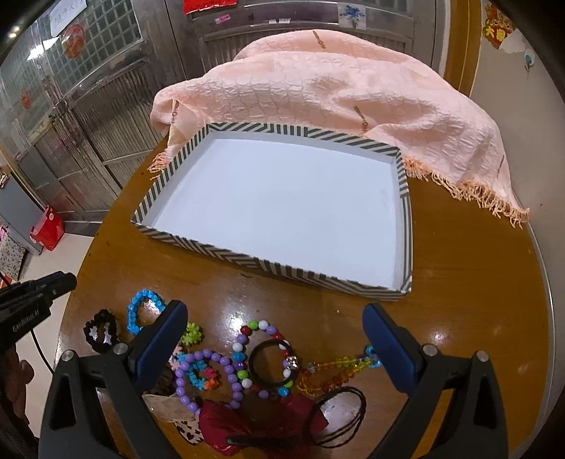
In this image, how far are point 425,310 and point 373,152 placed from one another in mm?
236

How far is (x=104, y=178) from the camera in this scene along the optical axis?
3.343 feet

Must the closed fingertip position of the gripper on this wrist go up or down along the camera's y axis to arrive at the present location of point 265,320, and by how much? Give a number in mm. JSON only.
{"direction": "down", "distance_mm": 40}

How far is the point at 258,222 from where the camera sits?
0.257 metres

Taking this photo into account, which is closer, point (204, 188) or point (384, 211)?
point (384, 211)

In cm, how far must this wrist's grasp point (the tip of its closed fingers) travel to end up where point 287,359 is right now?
7.7

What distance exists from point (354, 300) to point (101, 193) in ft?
5.484

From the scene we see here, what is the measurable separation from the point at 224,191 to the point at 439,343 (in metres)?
0.330

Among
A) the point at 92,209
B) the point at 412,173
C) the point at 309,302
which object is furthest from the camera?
the point at 92,209

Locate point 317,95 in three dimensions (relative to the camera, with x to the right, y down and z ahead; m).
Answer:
(0.074, -0.245, 0.300)

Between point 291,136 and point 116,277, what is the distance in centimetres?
34.0

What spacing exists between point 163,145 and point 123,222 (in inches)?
8.44

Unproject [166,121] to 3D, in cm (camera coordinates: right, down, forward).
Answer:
(-21.0, -23.6, 34.1)

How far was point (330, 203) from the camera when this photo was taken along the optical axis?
0.861 feet

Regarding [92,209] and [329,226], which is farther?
[92,209]

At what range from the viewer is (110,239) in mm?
280

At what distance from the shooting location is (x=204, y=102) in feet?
1.124

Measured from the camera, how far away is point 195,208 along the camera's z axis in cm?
28.1

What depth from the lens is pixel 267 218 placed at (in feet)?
0.852

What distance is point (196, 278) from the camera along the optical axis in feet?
0.756

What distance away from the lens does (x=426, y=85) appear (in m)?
0.241

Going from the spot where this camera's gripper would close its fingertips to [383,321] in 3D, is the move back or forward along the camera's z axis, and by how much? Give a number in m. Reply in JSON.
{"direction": "back", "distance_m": 0.044}

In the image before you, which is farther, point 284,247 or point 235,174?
point 235,174

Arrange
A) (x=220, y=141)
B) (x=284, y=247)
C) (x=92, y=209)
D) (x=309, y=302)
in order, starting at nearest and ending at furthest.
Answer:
(x=309, y=302) < (x=284, y=247) < (x=220, y=141) < (x=92, y=209)

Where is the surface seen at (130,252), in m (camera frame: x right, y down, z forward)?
(-0.204, 0.016, 0.261)

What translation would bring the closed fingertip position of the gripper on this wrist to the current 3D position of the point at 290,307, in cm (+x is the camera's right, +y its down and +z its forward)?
(1.6, 2.8, 7.6)

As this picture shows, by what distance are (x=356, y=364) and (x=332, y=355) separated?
0.026 meters
